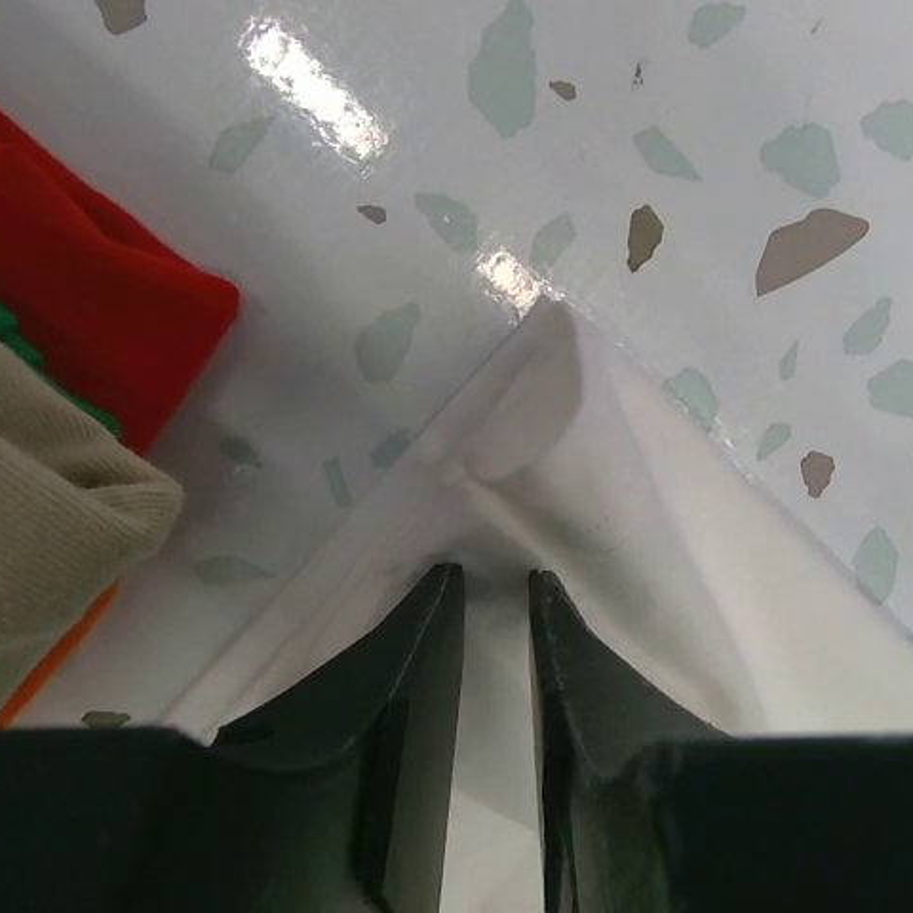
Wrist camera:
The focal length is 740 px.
Which thirds line would the folded red t-shirt at x=67, y=267 have to cross the centre of the frame to reach: left or right?
=> right
Of two statements, 'the folded tan t-shirt at x=10, y=514 is left of the centre' and 'the folded tan t-shirt at x=10, y=514 is right of the centre', which is true, the second or the first?
=> the first
